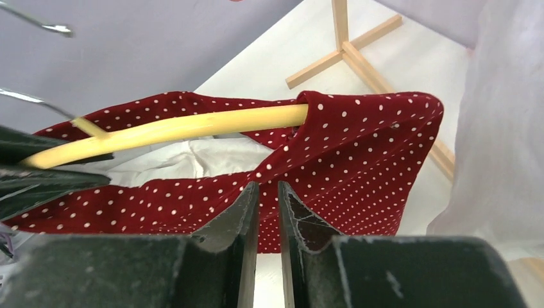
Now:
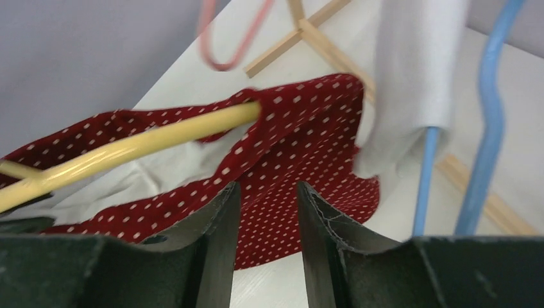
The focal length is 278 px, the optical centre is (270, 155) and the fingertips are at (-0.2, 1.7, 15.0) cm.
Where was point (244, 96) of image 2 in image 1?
[306, 98]
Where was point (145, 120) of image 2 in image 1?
[209, 106]
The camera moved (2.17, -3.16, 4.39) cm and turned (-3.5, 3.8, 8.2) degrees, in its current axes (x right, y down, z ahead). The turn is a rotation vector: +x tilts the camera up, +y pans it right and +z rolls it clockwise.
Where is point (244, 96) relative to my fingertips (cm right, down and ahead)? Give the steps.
In image 1: (306, 98)
Lens distortion: small
Without the rotation = (306, 98) rotated by (3.5, -3.8, -8.2) degrees = (278, 77)
Disparity in x = 278 - 244 = 34 px
Pixels from centre = 278 - 270 = 8 px
Depth = (focal length × move right - pixels from centre × move ahead) / disparity = (278 × 2.17 - 8 × 4.39) / 34 = (603.26 - 35.12) / 34 = 568.14 / 34 = 16.7 cm
Right of the camera = (x - centre x) × depth / focal length = (244 - 270) × 16.7 / 278 = -1.6 cm
Down from the camera = (y - centre y) × depth / focal length = (96 - 155) × 16.7 / 278 = -3.5 cm
Offset = (right, down, depth) - fingertips = (-1.6, -3.5, 16.7) - (-0.2, 1.7, 15.0) = (-1.4, -5.2, 1.7) cm
Between the fingers? no
